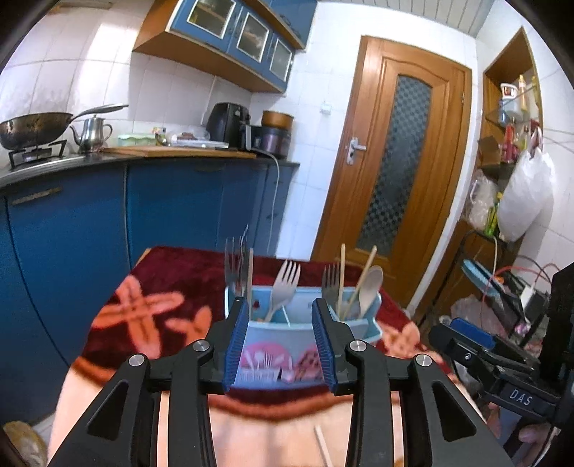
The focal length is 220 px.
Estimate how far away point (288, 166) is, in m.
1.445
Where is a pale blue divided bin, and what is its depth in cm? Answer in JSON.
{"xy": [280, 357], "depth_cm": 20.7}
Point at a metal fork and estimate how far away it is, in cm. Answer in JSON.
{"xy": [329, 284], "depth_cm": 26.0}
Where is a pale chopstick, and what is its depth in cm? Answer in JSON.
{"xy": [373, 252], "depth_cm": 25.8}
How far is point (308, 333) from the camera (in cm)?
19.8
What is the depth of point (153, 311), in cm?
28.8
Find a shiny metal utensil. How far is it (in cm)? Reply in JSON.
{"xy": [286, 282], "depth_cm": 24.4}
